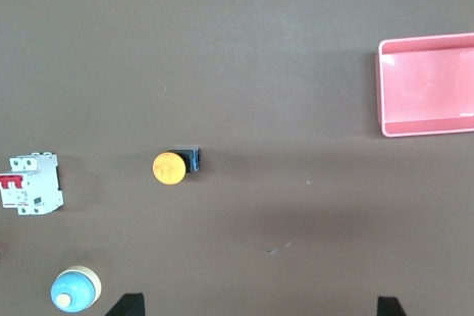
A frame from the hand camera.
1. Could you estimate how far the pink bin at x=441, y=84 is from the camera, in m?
It's about 0.505 m away.
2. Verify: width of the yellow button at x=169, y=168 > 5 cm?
nope
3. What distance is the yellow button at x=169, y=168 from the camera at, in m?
Maybe 0.462 m.
